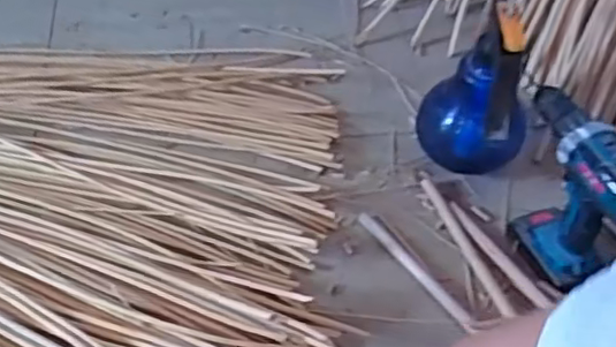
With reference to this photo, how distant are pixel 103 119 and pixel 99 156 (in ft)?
0.23

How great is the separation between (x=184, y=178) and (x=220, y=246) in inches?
4.44

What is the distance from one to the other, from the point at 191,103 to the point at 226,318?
35.6 centimetres

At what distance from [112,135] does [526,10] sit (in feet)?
2.23

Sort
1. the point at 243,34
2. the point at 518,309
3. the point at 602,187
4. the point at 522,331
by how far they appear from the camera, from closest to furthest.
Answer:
1. the point at 522,331
2. the point at 602,187
3. the point at 518,309
4. the point at 243,34

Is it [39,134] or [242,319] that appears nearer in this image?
[242,319]

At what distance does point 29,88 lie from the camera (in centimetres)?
95.8

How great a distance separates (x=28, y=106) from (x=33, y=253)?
26.2 centimetres

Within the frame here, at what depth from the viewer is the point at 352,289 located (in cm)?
85.0

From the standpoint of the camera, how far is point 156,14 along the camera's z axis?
110.8 centimetres

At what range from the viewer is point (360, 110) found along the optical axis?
1.03 meters

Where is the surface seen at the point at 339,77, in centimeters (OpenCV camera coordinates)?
(4.4, -14.7, 104.7)

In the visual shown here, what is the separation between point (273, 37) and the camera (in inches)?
43.79

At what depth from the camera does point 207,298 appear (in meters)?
0.77

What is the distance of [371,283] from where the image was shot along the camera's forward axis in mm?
857

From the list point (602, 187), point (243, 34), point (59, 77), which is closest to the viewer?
point (602, 187)

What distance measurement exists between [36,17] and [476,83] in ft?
2.31

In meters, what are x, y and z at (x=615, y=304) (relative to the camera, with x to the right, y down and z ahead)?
(0.135, 0.058, 0.326)

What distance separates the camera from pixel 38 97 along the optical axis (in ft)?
3.13

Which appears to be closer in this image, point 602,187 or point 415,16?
point 602,187

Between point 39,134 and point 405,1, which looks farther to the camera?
point 405,1

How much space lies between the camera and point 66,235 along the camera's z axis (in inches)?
32.09

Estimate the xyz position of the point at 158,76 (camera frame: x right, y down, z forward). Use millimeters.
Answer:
(-229, -147, 1005)
